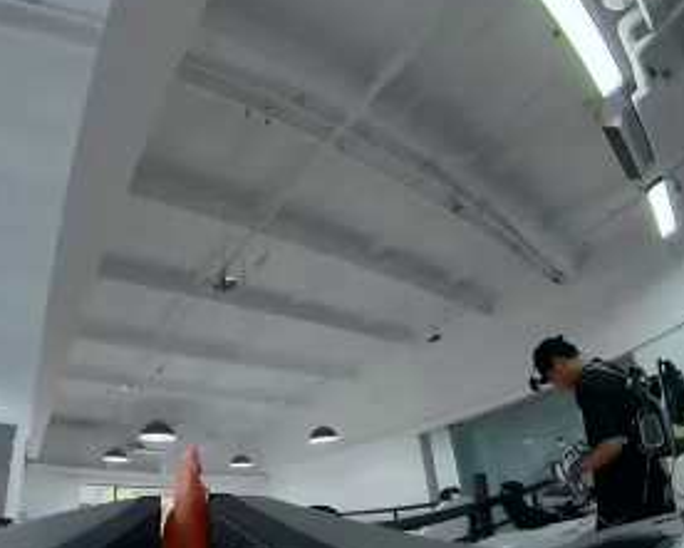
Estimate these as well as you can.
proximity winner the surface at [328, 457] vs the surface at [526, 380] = surface at [526, 380]
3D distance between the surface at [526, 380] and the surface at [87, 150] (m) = 6.7
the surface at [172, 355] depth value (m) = 5.3
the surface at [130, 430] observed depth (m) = 6.4
